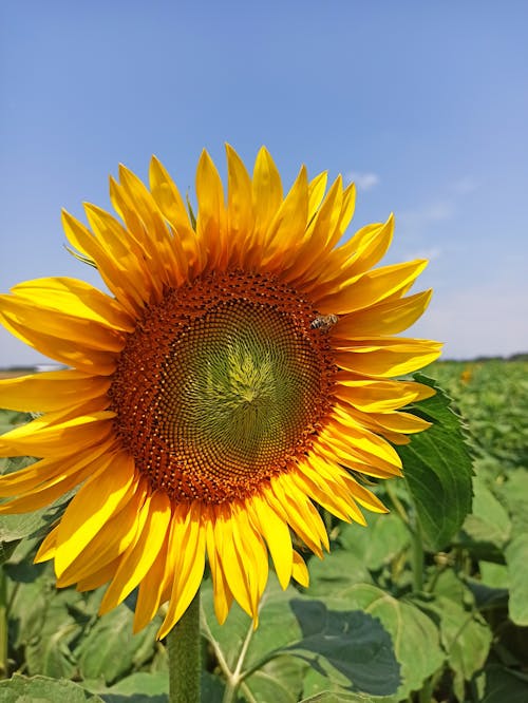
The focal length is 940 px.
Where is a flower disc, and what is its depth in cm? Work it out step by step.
Position in the image: (223, 387)
Edge pixels: (151, 485), (295, 290)
Size in pixels = sqrt((295 - 151)^2 + (485 - 290)^2) = 242 px
Actual size ≈ 11.3 cm
Depth = focal length * actual size / size in pixels = 940 * 11.3 / 242 = 43.9 cm
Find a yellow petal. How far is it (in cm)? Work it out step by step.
Position in the image: (186, 568)
Edge pixels: (162, 638), (200, 504)
Size in pixels = sqrt((200 - 162)^2 + (638 - 504)^2) = 139 px
Actual size ≈ 6.1 cm
Depth = focal length * actual size / size in pixels = 940 * 6.1 / 139 = 41.3 cm
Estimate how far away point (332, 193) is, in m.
0.414
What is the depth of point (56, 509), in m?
0.394
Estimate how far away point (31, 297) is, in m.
0.376
